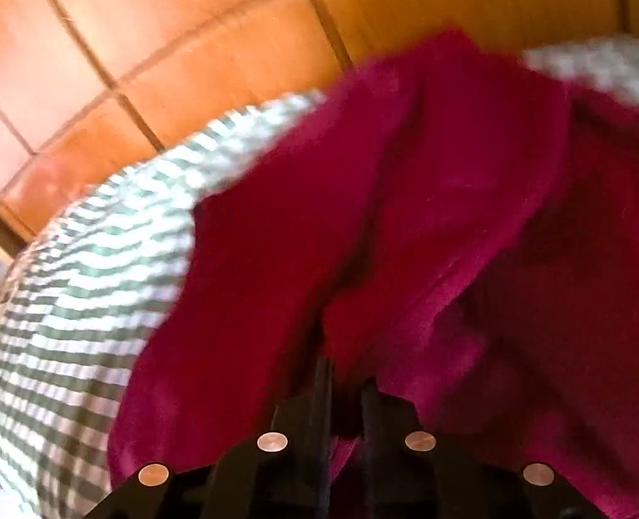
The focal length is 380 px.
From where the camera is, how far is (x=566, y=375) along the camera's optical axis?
132mm

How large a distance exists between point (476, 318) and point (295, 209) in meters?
0.139

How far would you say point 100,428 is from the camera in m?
0.259

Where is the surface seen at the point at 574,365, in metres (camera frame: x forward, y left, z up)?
(0.132, -0.108, -0.044)

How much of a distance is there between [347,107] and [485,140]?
13.4cm

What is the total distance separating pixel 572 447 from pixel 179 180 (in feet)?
1.540

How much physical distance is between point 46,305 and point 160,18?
1.474 ft

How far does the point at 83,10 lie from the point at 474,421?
2.376 ft

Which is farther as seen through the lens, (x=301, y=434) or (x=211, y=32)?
(x=211, y=32)

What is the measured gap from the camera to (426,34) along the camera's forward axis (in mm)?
420

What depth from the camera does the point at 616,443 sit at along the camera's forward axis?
104 millimetres

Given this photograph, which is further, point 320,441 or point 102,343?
point 102,343

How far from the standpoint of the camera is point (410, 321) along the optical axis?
0.445ft

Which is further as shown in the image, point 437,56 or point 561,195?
point 437,56

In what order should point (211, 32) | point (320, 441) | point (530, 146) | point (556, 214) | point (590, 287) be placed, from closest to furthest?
point (320, 441)
point (590, 287)
point (556, 214)
point (530, 146)
point (211, 32)

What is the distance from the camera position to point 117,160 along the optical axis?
2.338 feet

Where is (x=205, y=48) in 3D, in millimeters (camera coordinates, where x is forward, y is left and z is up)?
(495, 174, 317)

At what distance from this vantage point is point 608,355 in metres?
0.127

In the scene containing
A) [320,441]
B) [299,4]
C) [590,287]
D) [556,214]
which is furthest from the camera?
[299,4]

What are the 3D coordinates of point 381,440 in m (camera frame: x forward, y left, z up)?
(0.080, -0.014, -0.041)

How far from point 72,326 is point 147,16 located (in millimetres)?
451

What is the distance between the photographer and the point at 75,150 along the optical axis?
2.309 ft

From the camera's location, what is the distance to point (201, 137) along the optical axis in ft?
1.656
